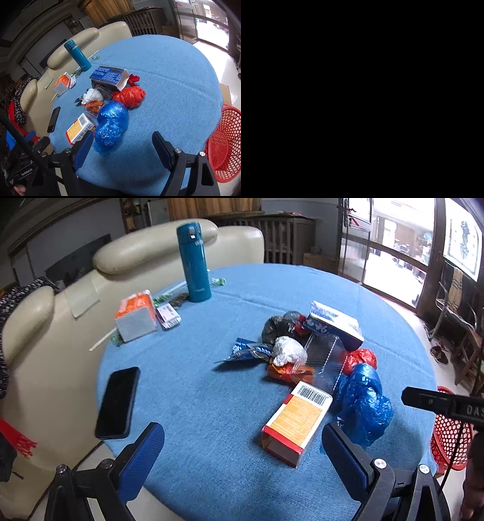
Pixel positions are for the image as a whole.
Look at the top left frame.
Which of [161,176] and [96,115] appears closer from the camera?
[161,176]

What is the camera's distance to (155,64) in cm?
29.3

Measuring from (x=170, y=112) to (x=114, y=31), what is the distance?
2.992 feet

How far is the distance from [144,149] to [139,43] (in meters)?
0.541

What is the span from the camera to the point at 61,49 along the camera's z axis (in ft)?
1.677

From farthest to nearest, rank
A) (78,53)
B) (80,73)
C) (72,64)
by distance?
(72,64) → (80,73) → (78,53)

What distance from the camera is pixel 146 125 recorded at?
0.195 metres

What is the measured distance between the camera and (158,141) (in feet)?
0.305

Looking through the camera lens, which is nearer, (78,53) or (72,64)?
(78,53)

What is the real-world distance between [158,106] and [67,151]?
0.651ft

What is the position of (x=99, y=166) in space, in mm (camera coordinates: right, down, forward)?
(-52, 140, 180)

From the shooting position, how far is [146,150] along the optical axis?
0.539 feet

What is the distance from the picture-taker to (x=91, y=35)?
0.585 meters

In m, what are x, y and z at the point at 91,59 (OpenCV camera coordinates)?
(-0.228, -0.352, 0.605)

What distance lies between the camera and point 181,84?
210 millimetres

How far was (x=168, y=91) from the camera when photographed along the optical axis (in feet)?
0.710

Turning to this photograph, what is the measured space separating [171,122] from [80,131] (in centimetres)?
20.6
